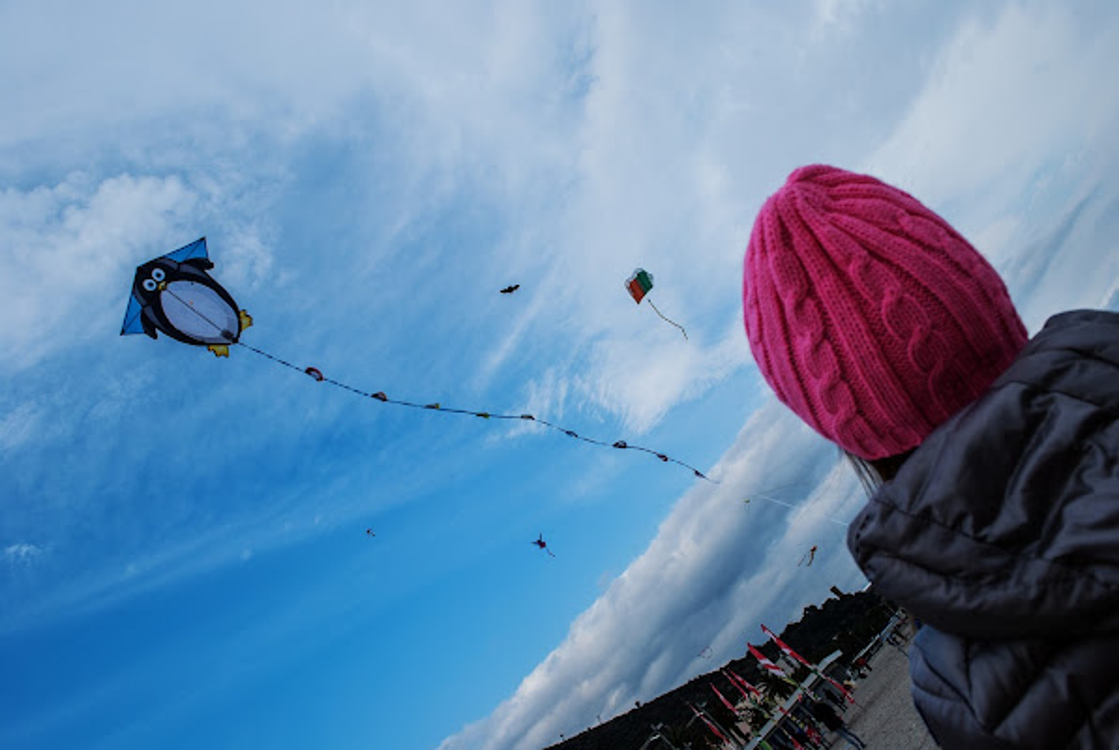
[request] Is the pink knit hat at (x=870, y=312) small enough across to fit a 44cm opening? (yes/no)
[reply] yes
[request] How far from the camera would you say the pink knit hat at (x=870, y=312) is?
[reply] 62.3cm
